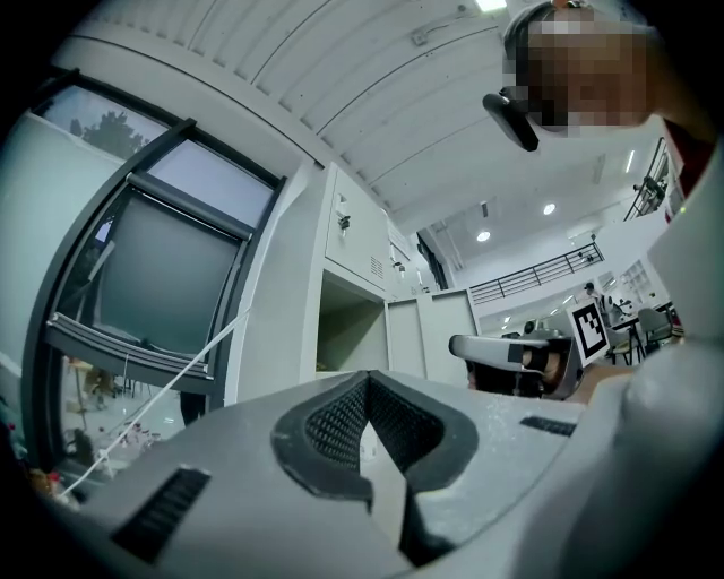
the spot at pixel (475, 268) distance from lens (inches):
238
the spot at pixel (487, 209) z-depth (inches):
161
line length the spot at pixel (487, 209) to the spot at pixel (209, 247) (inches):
234
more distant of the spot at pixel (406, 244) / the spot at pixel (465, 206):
spot at pixel (465, 206)
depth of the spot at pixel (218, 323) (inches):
27
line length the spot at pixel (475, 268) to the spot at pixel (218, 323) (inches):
295
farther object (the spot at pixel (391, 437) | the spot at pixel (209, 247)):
spot at pixel (209, 247)
